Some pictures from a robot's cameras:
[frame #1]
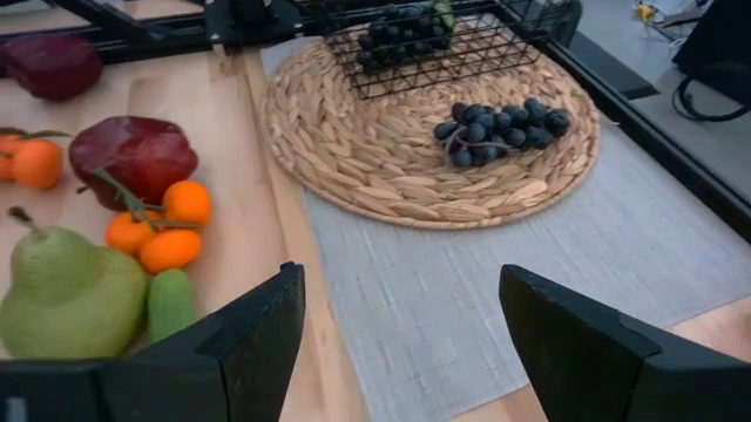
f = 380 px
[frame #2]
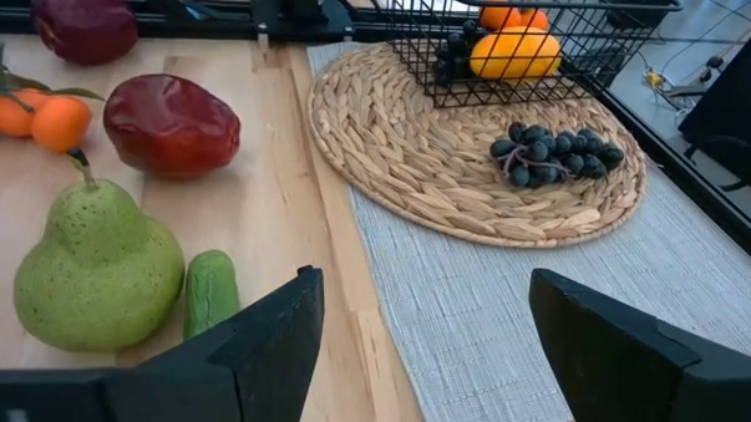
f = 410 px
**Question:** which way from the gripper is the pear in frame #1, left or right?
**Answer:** left

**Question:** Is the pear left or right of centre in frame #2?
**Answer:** left

